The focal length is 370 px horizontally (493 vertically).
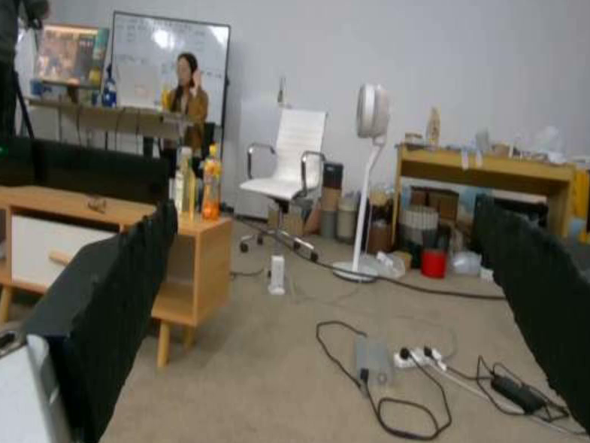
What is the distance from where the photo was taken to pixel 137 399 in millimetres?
1107

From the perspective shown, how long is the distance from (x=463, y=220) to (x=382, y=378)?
8.721 feet

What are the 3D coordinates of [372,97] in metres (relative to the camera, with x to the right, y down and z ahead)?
(0.503, -0.605, 2.347)

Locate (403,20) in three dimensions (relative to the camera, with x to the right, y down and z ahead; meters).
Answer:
(1.148, -1.595, 3.820)

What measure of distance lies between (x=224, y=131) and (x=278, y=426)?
3470mm

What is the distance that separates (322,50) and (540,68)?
2.220 meters

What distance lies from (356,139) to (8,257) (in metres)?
3.227

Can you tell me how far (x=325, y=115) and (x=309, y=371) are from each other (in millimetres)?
1912

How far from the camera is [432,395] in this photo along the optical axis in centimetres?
129.2

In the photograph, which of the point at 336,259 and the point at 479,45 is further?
the point at 479,45

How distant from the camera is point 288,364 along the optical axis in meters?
1.399

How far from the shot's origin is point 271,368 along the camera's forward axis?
135.4 centimetres

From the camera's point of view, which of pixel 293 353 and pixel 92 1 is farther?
pixel 92 1

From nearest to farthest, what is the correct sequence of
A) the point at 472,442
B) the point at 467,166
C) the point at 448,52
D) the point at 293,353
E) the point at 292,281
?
the point at 472,442 → the point at 293,353 → the point at 292,281 → the point at 467,166 → the point at 448,52

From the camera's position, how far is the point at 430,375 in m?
1.418

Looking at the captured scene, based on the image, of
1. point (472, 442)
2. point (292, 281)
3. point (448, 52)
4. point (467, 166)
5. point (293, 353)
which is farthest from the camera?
point (448, 52)

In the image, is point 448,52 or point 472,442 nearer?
point 472,442

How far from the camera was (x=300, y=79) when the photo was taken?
4.049m

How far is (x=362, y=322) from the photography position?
1.820 meters

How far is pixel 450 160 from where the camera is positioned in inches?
118.27

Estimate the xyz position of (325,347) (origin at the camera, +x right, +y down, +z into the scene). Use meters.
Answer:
(0.132, 0.393, 1.535)

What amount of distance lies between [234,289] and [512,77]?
3.344 meters

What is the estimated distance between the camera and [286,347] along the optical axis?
1.509 m
